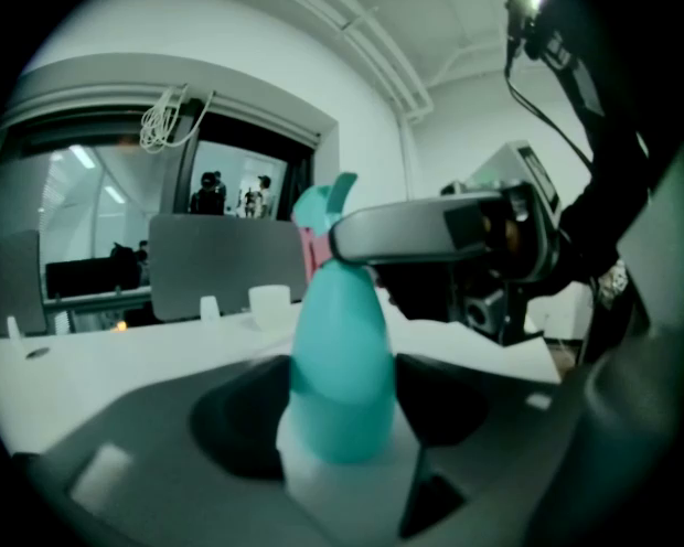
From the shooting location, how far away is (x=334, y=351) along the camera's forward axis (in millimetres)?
68

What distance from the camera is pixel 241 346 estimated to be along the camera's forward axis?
0.23 meters

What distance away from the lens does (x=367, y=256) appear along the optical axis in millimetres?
78

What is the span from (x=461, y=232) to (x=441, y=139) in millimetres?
2416

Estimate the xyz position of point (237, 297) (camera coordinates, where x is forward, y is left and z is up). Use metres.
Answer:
(0.377, 0.263, -0.060)

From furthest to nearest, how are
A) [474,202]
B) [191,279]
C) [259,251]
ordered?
[259,251]
[191,279]
[474,202]

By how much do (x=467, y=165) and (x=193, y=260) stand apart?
2.31 m

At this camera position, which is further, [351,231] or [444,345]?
[444,345]

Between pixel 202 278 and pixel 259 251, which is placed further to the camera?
pixel 259 251

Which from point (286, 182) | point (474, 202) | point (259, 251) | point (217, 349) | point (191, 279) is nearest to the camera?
point (474, 202)

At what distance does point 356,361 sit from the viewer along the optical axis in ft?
0.22

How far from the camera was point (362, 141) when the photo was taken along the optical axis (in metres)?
1.01

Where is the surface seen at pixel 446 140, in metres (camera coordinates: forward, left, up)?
(1.463, -1.230, 1.577)

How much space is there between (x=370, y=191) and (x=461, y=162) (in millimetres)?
1352

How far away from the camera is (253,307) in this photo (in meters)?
0.29

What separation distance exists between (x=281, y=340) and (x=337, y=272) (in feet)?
0.75

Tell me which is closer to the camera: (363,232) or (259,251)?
(363,232)

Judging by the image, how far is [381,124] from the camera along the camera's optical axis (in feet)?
4.08

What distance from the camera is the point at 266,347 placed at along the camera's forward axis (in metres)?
0.24

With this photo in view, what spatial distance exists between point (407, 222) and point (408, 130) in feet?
7.96

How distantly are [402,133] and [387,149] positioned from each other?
1.931 ft

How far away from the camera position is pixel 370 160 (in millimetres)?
1080

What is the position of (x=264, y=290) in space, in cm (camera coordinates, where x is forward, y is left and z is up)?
(33.2, 16.5, -3.6)
